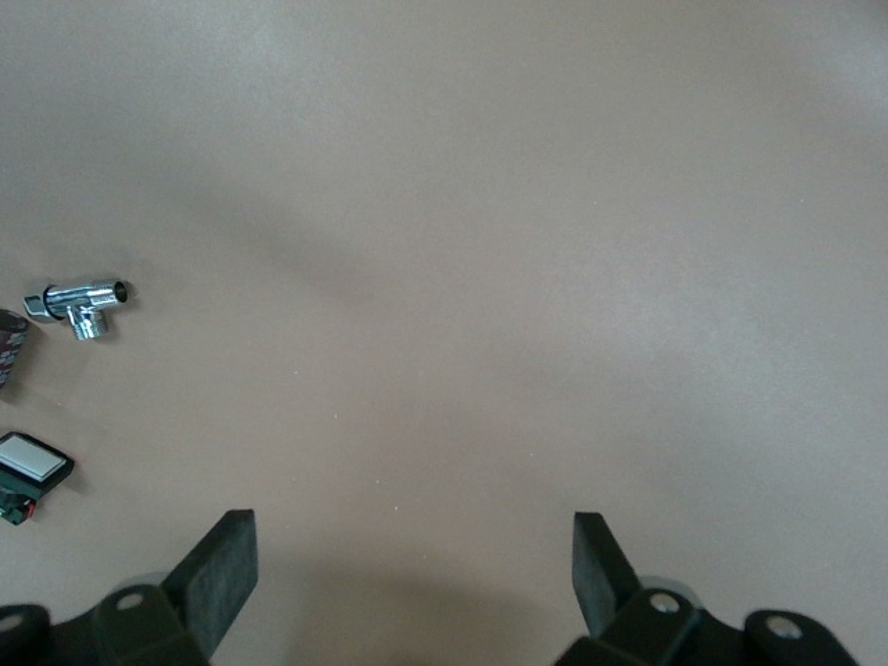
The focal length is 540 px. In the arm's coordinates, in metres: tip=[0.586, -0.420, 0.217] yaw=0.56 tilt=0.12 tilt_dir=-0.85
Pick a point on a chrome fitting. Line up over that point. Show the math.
Chrome fitting: at (78, 304)
Where the gripper would land: (427, 363)
Gap right in the image: about -0.229 m
Gap up in the image: about 0.051 m
Image right, in the arm's axes = (cos(yaw), sin(yaw)) = (cos(0.56), sin(0.56)) = (0.847, 0.531)
Image up, in the arm's axes = (-sin(yaw), cos(yaw)) = (-0.531, 0.847)
Move = gap right * image right + gap up * image up = -0.229 * (0.847, 0.531) + 0.051 * (-0.531, 0.847) = (-0.221, -0.078) m
New position = tip + move = (0.586, -0.420) + (-0.221, -0.078) = (0.365, -0.498) m
Distance to move = sqrt((-0.221)^2 + (-0.078)^2) = 0.234 m
Lined up before the move (within 0.02 m)? 0.234 >= 0.02, so no
